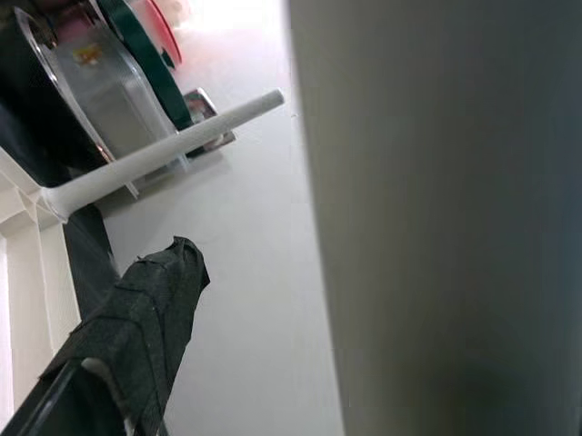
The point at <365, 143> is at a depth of 126 mm.
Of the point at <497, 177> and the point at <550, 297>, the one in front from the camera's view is the point at <550, 297>.
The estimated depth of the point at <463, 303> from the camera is 84 mm.
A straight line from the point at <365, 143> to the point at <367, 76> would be 22 mm long.
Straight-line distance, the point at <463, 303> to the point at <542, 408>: 23 mm.
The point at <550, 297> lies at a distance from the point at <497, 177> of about 34 mm.
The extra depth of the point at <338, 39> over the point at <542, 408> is 59 mm.
